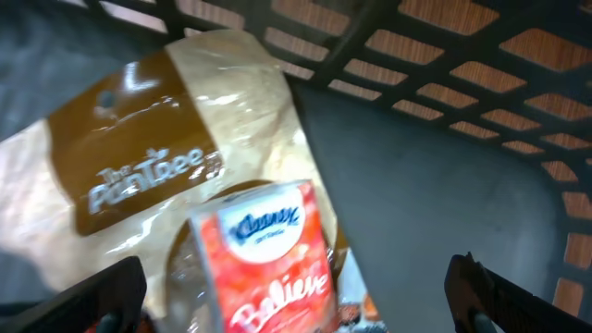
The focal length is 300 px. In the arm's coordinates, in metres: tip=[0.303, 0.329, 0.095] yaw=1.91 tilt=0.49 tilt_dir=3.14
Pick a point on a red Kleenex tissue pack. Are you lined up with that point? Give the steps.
Red Kleenex tissue pack: at (267, 260)
Spot straight below the gripper: (282, 251)
Error right in the image ≈ -0.006 m
Error up in the image ≈ -0.003 m
Image right, in the arm's axes = (cos(yaw), sin(yaw)) = (cos(1.91), sin(1.91)) = (-0.333, 0.943)
Image up, in the arm's axes = (-sin(yaw), cos(yaw)) = (-0.943, -0.333)
Move = error right · image right + error up · image up = -0.006 · (-0.333, 0.943) + (-0.003) · (-0.943, -0.333) = (0.005, -0.005) m
Goal = tip + move = (0.303, 0.329) + (0.005, -0.005) = (0.308, 0.324) m
Length of the move = √(0.005² + (-0.005)²) = 0.007 m
Lined up (within 0.02 m)? 0.007 < 0.02, so yes
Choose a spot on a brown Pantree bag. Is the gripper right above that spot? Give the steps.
Brown Pantree bag: at (157, 157)
Spot straight below the gripper: (282, 251)
Error right in the image ≈ -0.055 m
Error up in the image ≈ 0.037 m
Image right, in the arm's axes = (cos(yaw), sin(yaw)) = (cos(1.91), sin(1.91)) = (-0.333, 0.943)
Image up, in the arm's axes = (-sin(yaw), cos(yaw)) = (-0.943, -0.333)
Move = error right · image right + error up · image up = -0.055 · (-0.333, 0.943) + 0.037 · (-0.943, -0.333) = (-0.017, -0.064) m
Goal = tip + move = (0.303, 0.329) + (-0.017, -0.064) = (0.286, 0.265) m
Length of the move = √((-0.017)² + (-0.064)²) = 0.066 m
Lined up (within 0.02 m)? 0.066 ≥ 0.02, so no
